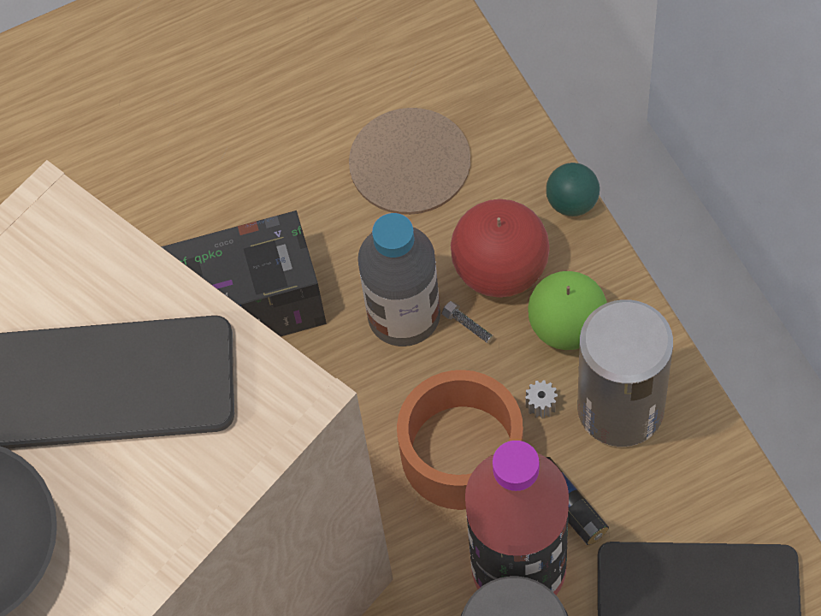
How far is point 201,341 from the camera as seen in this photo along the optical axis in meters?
1.197

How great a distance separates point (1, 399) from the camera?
3.896 feet

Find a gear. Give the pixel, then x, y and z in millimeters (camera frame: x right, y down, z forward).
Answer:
(541, 399), at (99, 69, 1516)

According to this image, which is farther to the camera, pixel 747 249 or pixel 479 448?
pixel 747 249

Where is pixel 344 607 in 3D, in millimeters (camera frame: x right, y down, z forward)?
(-47, 212, 1418)

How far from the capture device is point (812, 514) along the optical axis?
218.3 centimetres

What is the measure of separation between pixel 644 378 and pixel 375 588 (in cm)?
24.8

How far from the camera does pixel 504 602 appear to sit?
1.351m

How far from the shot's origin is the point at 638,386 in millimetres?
1414

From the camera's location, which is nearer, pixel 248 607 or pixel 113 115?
pixel 248 607

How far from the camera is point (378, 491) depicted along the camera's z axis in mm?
1509

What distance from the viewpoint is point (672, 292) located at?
91.21 inches

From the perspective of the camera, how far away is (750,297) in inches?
90.86

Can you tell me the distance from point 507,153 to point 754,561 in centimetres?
39.7

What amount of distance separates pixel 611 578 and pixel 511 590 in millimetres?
130

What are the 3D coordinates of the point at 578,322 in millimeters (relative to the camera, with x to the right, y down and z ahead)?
(127, 11, 1510)

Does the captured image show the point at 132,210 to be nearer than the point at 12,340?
No

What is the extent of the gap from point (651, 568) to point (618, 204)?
3.176 ft
